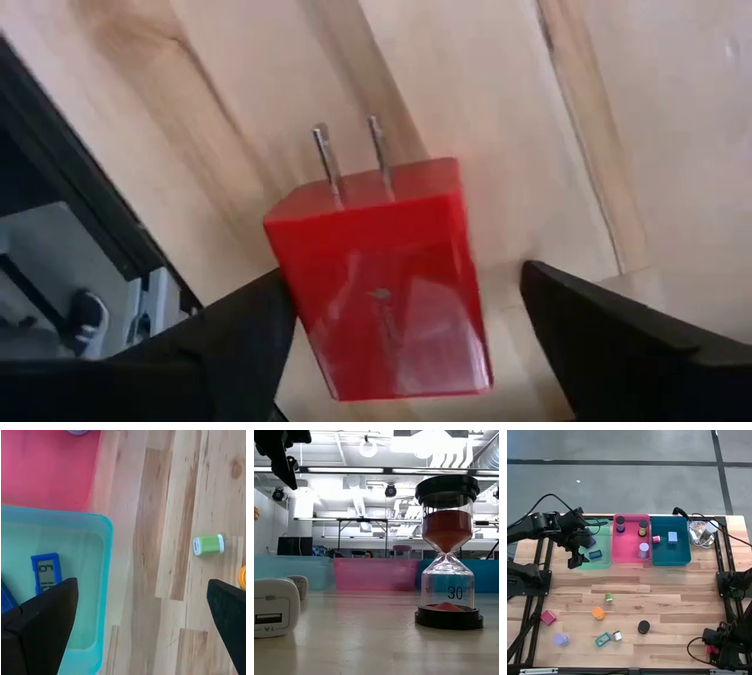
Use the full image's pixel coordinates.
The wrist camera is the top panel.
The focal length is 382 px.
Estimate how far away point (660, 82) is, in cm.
7.6
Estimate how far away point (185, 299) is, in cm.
11.9
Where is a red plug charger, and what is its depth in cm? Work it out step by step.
Pixel: (376, 254)
Opposite edges: (284, 277), (470, 247)
Apparent size = √((470 − 284)² + (277 − 247)²) = 188 px
True size ≈ 4.0 cm
Depth = focal length × true size / apparent size = 382 × 4.0 / 188 = 8.1 cm
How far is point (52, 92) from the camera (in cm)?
9.6
